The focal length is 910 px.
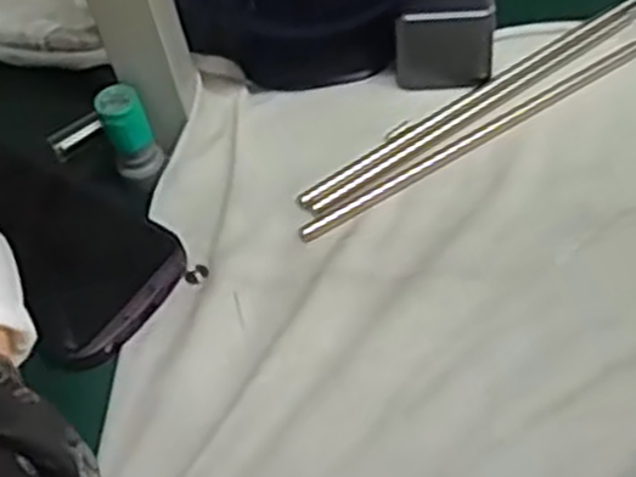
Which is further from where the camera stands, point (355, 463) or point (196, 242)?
point (196, 242)

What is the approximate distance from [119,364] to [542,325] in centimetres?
18.9

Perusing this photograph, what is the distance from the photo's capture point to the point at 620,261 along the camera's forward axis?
41.7 centimetres

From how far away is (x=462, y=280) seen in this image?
41.8 centimetres

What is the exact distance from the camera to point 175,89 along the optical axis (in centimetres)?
45.3

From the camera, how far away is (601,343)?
1.292ft

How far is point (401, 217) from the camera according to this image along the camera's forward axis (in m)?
0.443

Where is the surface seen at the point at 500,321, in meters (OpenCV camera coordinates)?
(0.082, 0.037, 0.402)

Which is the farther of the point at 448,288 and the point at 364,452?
the point at 448,288

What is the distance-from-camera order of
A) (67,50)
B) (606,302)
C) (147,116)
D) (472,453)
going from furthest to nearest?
(67,50), (147,116), (606,302), (472,453)

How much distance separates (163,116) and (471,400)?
20.7 cm

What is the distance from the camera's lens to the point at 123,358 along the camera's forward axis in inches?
16.20

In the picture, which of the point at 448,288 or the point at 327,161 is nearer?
the point at 448,288

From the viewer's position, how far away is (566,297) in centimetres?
40.8

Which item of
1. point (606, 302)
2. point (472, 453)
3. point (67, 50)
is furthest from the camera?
point (67, 50)

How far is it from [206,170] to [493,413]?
19.6 cm

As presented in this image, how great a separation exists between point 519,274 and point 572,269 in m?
0.024

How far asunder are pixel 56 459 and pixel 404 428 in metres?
0.140

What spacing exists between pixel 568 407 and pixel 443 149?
0.152m

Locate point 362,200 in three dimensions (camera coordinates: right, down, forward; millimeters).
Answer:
(22, -19, 452)

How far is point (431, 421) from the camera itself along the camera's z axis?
1.227 feet

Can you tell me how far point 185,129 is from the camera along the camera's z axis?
0.470m

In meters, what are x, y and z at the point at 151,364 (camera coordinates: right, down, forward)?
(-0.074, 0.056, 0.407)
